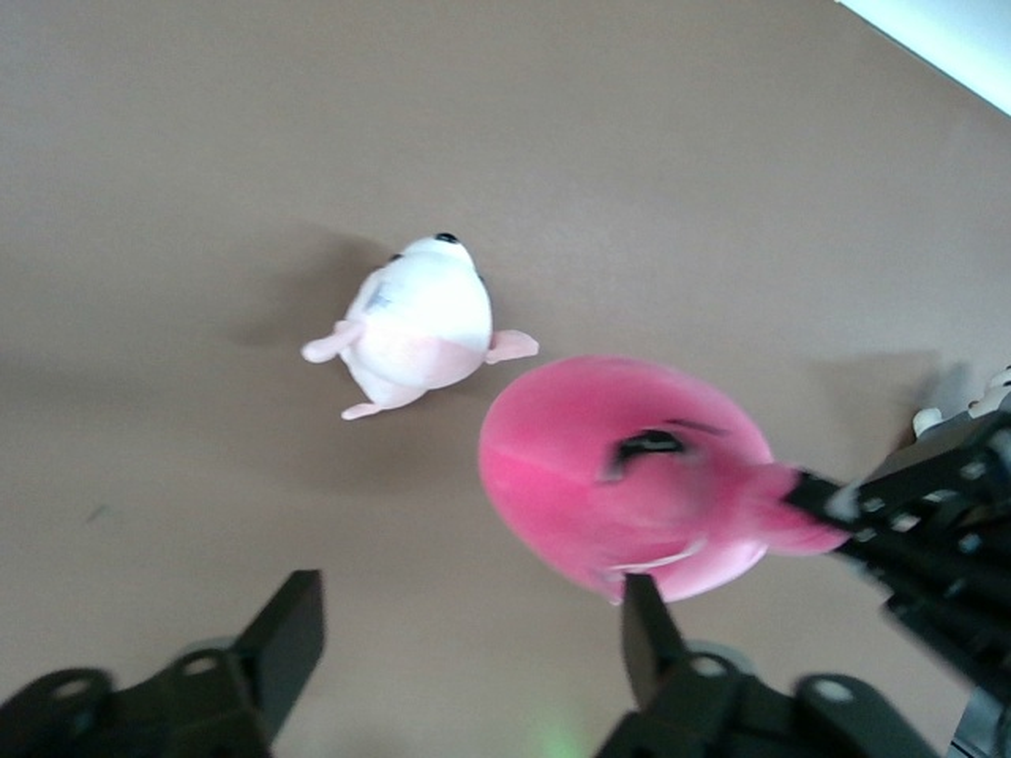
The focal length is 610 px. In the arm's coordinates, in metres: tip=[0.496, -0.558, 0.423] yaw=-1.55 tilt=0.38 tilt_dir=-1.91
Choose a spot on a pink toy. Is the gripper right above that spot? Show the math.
Pink toy: at (623, 466)
Spot straight below the gripper: (333, 361)
Gap right in the picture ≈ 0.125 m
Gap up in the picture ≈ -0.020 m
Picture right, in the arm's axes = (cos(yaw), sin(yaw)) = (cos(-1.55), sin(-1.55)) = (0.021, -1.000)
Picture up, in the arm's axes = (-sin(yaw), cos(yaw)) = (1.000, 0.021)
Move = gap right × picture right + gap up × picture up = 0.125 × (0.021, -1.000) + (-0.020) × (1.000, 0.021) = (-0.017, -0.125) m
Goal = tip + move = (0.496, -0.558) + (-0.017, -0.125) = (0.479, -0.683) m
Distance to move = √((-0.017)² + (-0.125)²) = 0.126 m
Lined up (within 0.02 m)? 0.126 ≥ 0.02, so no
